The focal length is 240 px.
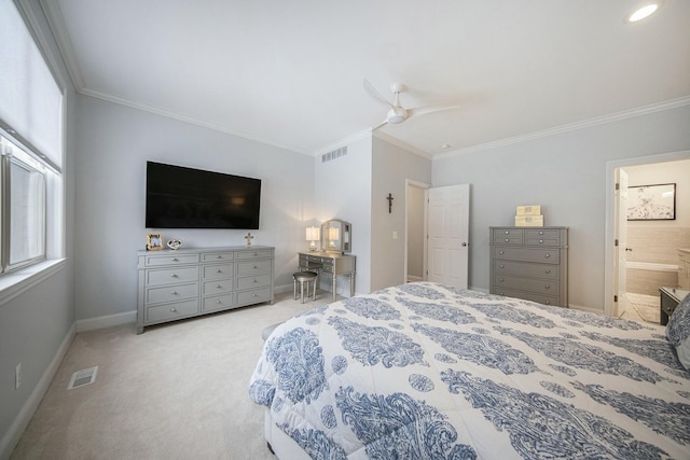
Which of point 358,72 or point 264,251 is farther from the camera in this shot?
point 264,251

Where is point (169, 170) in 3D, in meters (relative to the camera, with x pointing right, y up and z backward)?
(-2.31, 0.78, -3.15)

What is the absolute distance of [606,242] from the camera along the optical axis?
3287 millimetres

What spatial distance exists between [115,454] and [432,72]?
3698mm

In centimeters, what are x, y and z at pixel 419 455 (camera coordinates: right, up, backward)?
(22, -67, -71)

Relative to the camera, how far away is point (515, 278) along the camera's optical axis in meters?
3.62

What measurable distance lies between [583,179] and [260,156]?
5.03m

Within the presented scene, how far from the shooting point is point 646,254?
443cm

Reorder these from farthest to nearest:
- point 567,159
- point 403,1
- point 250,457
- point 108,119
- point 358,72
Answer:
point 567,159 → point 108,119 → point 358,72 → point 403,1 → point 250,457

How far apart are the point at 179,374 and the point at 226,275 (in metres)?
1.46

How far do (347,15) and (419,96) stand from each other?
1341 millimetres

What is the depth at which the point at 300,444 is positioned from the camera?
42.1 inches

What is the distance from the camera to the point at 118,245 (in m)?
2.95

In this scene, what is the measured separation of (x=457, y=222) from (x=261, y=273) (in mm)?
3658

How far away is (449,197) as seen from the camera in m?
4.71

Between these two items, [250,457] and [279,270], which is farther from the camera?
[279,270]

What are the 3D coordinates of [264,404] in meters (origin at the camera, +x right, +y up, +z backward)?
(-0.42, -0.91, -1.25)

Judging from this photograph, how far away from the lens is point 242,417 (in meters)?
1.59

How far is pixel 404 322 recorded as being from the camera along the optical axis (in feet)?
4.63

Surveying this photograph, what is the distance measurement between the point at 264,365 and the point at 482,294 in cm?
178

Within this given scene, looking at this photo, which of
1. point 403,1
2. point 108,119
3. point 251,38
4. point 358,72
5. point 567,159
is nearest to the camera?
point 403,1

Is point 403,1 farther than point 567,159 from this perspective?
No

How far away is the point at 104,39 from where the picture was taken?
2045 mm
